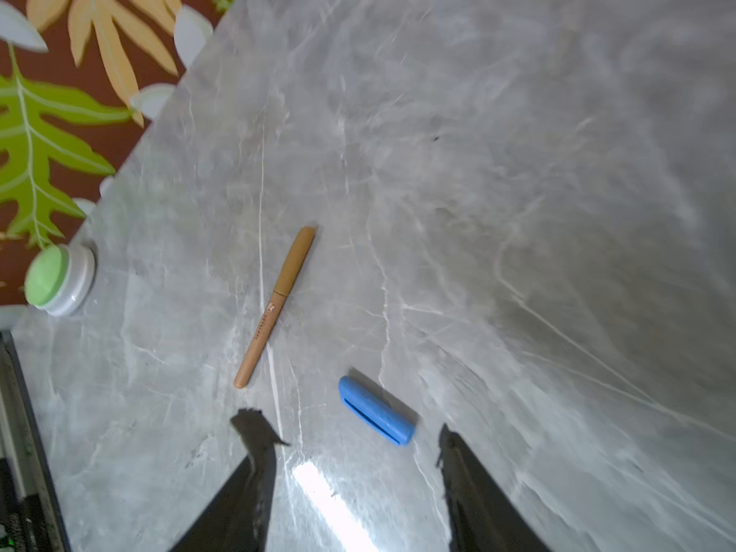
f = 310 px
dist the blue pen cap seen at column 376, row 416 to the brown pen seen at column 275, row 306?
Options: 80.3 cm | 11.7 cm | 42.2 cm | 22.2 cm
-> 11.7 cm
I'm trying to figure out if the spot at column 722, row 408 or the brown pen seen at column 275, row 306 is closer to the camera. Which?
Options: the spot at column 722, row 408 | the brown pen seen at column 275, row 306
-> the spot at column 722, row 408
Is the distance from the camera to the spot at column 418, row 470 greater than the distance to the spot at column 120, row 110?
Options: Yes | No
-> No
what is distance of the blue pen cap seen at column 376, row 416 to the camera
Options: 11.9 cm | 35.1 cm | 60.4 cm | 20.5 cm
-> 20.5 cm
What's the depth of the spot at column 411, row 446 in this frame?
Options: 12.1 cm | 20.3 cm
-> 20.3 cm
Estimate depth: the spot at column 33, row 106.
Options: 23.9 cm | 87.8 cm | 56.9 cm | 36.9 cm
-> 36.9 cm
